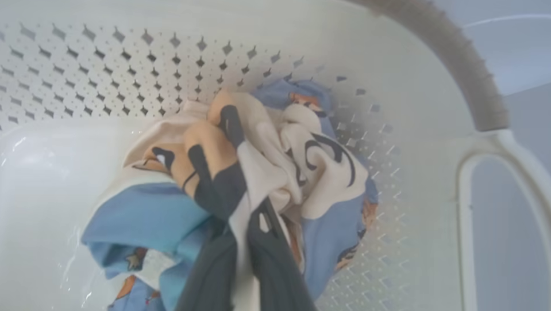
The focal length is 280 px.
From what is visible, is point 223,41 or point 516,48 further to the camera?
point 516,48

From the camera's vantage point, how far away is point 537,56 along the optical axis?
0.699ft

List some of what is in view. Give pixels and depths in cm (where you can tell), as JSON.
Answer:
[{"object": "white handle", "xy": [504, 143], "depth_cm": 11.4}, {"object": "clothes", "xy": [157, 215]}]

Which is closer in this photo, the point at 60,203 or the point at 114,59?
the point at 114,59

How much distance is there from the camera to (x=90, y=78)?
0.152m

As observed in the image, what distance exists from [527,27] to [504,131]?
109mm

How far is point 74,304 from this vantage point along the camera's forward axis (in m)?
0.189

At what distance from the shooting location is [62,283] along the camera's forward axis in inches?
7.41

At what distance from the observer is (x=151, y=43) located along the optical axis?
130mm

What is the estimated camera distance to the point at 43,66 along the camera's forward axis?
0.135 metres

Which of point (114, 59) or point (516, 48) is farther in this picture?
point (516, 48)

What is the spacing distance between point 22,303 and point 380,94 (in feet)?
0.876

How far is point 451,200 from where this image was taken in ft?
0.449

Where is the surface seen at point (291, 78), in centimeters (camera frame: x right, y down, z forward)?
(0.8, -4.3, 15.7)

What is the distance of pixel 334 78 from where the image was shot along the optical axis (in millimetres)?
153

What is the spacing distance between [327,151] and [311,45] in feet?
0.172

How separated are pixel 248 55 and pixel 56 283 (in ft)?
0.675

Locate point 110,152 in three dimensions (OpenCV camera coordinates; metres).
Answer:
(-0.125, -0.002, 0.204)
